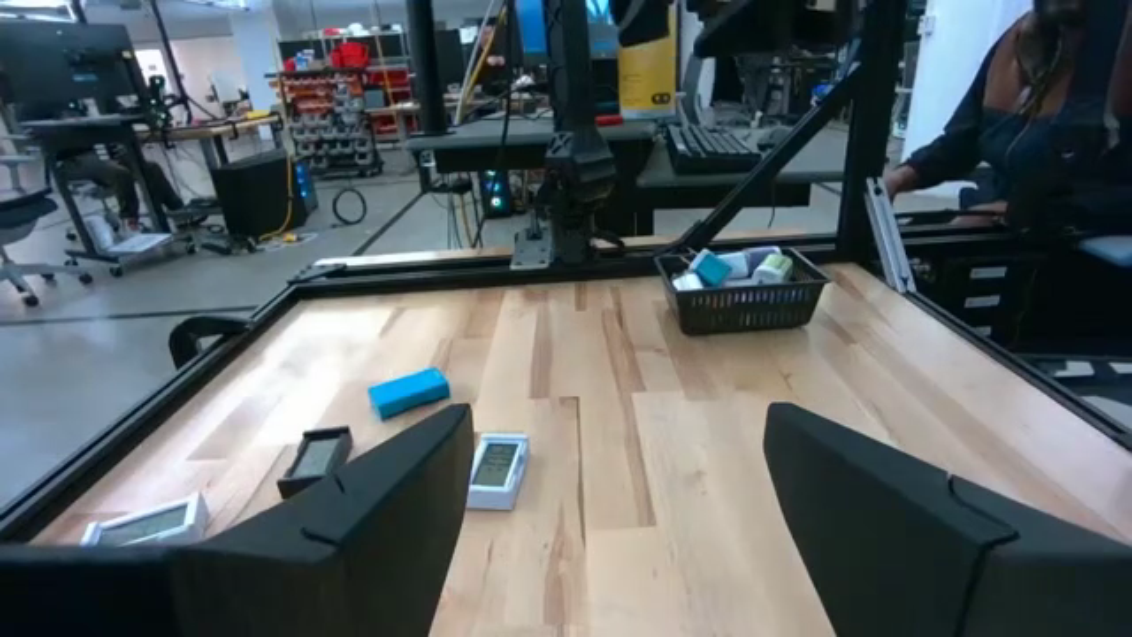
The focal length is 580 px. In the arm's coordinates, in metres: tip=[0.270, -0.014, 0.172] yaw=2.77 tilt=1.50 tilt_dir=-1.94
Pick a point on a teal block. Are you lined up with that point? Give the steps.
Teal block: at (407, 390)
Where the gripper would land if lowered vertically: below the picture
Error right in the picture ≈ -0.163 m
Error up in the picture ≈ 0.327 m
Picture right, in the arm's axes = (cos(yaw), sin(yaw)) = (cos(2.77), sin(2.77)) = (-0.932, 0.363)
Picture up, in the arm's axes = (-sin(yaw), cos(yaw)) = (-0.363, -0.932)
Move = error right × picture right + error up × picture up = -0.163 × (-0.932, 0.363) + 0.327 × (-0.363, -0.932) = (0.033, -0.364) m
Goal = tip + move = (0.270, -0.014) + (0.033, -0.364) = (0.303, -0.378) m
Length of the move = √(0.033² + (-0.364)²) = 0.365 m
Lined up (within 0.02 m)? 0.365 ≥ 0.02, so no
